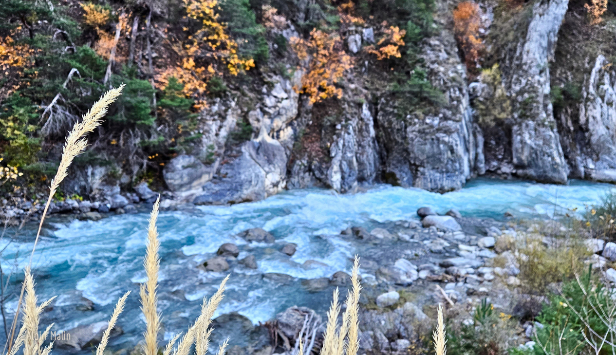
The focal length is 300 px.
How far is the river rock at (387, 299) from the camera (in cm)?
460.5
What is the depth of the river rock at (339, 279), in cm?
546.9
